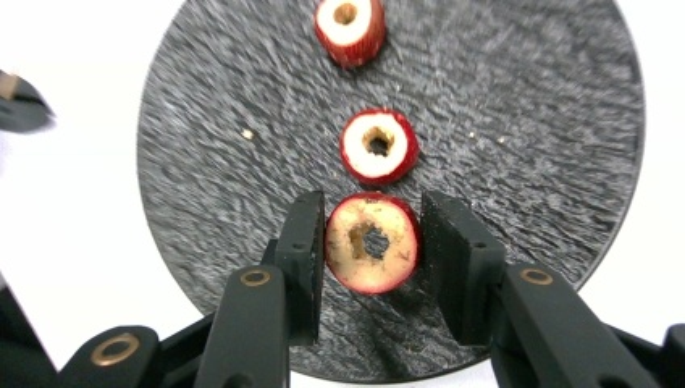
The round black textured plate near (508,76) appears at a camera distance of 0.14 m.
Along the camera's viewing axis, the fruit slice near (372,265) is 0.08 m out.
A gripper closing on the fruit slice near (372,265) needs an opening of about 0.02 m.
